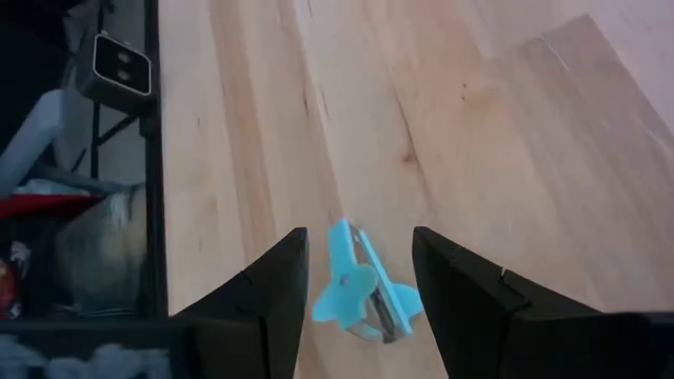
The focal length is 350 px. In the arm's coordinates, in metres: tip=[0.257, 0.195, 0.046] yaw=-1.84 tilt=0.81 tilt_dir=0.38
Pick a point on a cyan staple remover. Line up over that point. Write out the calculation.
Cyan staple remover: pixel (356, 284)
Where the gripper would land: (425, 256)
Offset right in the picture ≈ -0.010 m
Offset up in the picture ≈ -0.012 m
Picture right, in the arm's axes = (cos(yaw), sin(yaw)) = (cos(-1.84), sin(-1.84)) = (-0.266, -0.964)
Picture up, in the arm's axes = (-sin(yaw), cos(yaw)) = (0.964, -0.266)
Move = offset right × picture right + offset up × picture up = -0.010 × (-0.266, -0.964) + (-0.012) × (0.964, -0.266) = (-0.009, 0.013) m
Target = tip + move = (0.257, 0.195) + (-0.009, 0.013) = (0.248, 0.208) m
Distance to move = √((-0.009)² + 0.013²) = 0.016 m
Lined up before the move (within 0.02 m)? 0.016 < 0.02, so yes
